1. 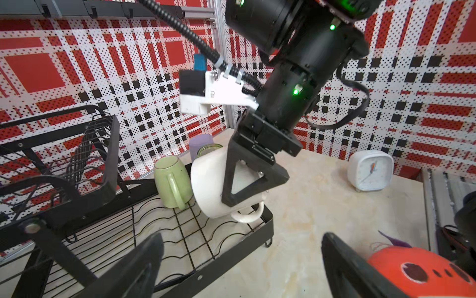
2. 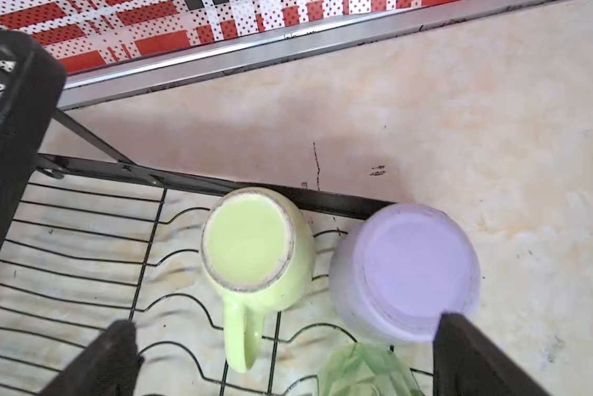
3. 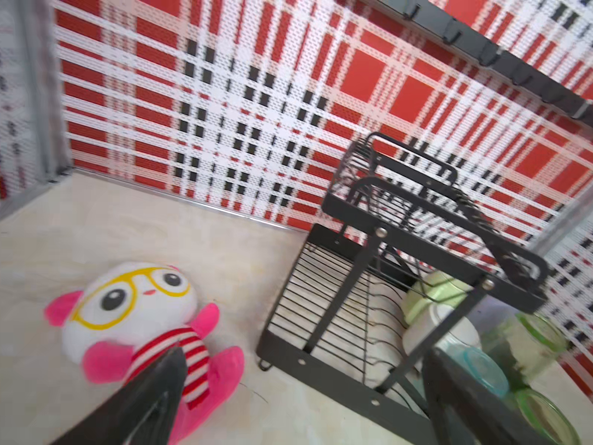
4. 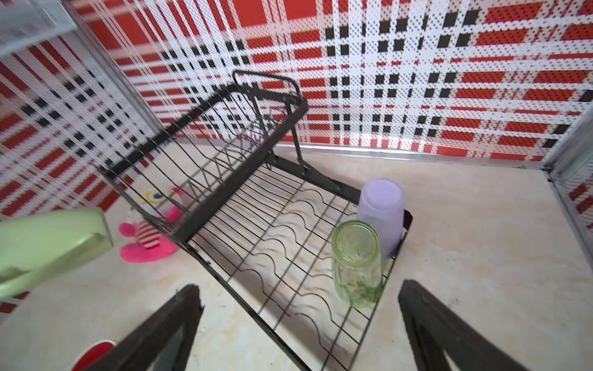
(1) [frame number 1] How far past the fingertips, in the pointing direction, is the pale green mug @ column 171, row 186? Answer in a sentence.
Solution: It's 236 millimetres.
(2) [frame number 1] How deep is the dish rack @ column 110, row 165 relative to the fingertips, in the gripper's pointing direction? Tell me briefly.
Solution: 100 millimetres.
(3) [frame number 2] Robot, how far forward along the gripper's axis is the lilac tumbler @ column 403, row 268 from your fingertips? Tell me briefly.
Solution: 73 millimetres.
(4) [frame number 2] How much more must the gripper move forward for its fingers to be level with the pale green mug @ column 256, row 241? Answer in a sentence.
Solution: The pale green mug @ column 256, row 241 is 108 millimetres ahead.
